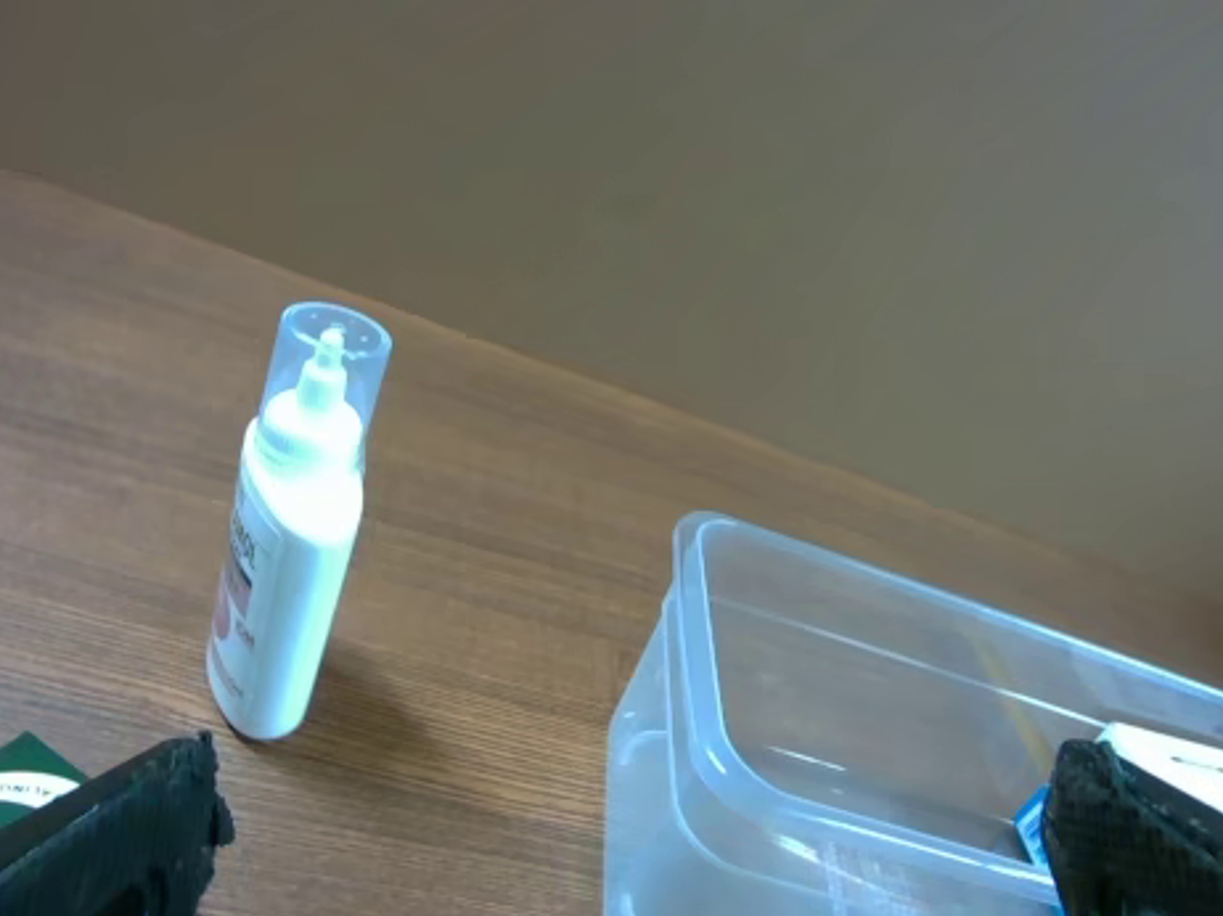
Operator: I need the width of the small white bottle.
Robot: ~3.4 centimeters.
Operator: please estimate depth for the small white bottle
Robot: ~23.6 centimeters.
